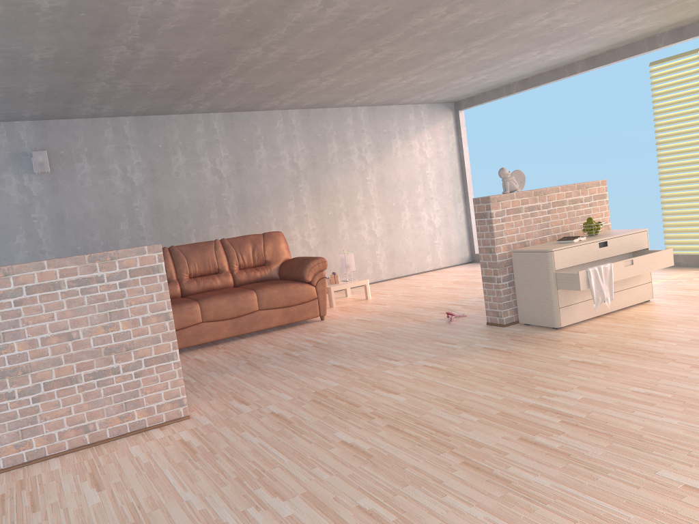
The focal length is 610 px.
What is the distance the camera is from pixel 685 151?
632 cm

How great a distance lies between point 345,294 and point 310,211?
1.24 meters

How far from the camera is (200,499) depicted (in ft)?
8.29

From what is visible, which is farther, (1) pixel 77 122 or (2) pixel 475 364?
(1) pixel 77 122

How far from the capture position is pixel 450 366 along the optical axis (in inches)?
156

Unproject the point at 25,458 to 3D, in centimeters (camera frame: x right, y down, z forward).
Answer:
(-171, 104, 320)

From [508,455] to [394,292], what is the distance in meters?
4.96

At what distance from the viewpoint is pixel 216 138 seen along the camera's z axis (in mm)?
7404

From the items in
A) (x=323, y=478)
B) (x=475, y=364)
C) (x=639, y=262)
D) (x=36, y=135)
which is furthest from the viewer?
(x=36, y=135)

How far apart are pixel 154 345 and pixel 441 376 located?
68.6 inches

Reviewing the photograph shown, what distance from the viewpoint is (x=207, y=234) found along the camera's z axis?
737 centimetres

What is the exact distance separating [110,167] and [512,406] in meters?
5.43

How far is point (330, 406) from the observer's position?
11.5 feet

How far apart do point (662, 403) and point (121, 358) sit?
2841 millimetres

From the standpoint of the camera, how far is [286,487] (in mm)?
2534

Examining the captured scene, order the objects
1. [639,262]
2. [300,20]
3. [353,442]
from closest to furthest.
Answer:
[353,442] < [300,20] < [639,262]

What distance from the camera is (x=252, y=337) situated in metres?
5.85

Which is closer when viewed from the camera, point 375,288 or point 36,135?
point 36,135

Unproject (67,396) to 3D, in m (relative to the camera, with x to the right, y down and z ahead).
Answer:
(-1.54, 0.73, 3.29)

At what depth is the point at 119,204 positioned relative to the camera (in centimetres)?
686

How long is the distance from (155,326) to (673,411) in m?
2.74

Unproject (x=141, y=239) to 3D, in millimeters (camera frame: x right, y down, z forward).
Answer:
(-2400, -264, 6990)
